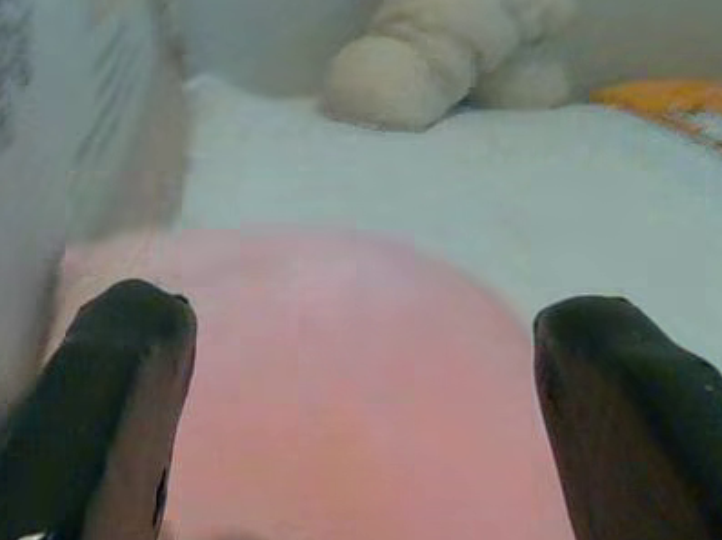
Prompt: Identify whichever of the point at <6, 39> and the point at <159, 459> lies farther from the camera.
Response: The point at <6, 39>.

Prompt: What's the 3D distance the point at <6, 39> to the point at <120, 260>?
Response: 10.7 cm.

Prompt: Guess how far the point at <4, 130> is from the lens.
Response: 29.0 cm.

